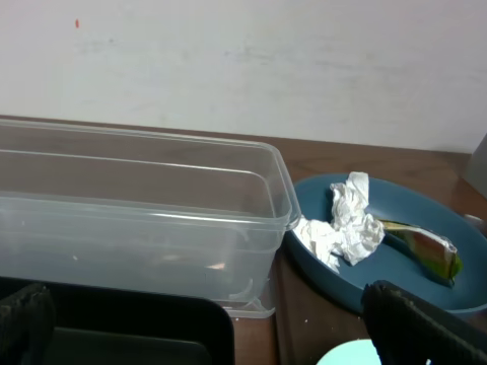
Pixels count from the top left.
Looking at the gripper, is the round dark blue plate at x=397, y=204 off to its left or its right?
Answer: right
Along the gripper's pointing direction, how far is the fingertip plane from the round dark blue plate? (Unit: mm)
Answer: 270 mm
